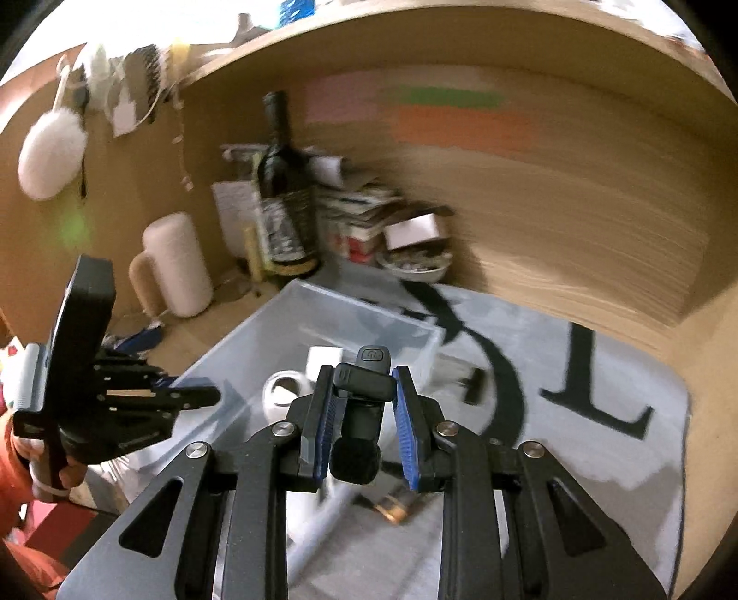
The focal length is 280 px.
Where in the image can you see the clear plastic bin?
(258, 341)

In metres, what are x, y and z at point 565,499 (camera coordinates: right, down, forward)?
(0.050, 0.047, 0.045)

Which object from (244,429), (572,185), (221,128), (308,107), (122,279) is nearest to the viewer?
(244,429)

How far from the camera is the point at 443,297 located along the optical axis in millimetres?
380

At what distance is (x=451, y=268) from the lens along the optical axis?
454 mm

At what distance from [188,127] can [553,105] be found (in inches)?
20.72

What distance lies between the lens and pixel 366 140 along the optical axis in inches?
16.16

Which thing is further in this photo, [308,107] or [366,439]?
[308,107]

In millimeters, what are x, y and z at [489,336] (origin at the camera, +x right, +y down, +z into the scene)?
(156, 35, 326)

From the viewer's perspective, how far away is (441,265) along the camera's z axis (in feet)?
1.271

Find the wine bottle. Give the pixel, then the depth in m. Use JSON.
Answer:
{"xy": [283, 202], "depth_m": 0.319}

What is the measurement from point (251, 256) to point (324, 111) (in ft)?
0.935

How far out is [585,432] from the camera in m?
0.206

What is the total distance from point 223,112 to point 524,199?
0.498 meters

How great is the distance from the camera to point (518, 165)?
30.9cm

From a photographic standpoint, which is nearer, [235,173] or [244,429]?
[244,429]

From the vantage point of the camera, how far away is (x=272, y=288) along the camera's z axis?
0.450m

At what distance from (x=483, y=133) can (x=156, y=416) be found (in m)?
0.464

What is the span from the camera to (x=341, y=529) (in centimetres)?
16.8

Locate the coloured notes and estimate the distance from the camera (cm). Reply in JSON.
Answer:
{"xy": [443, 118], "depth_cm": 32.8}
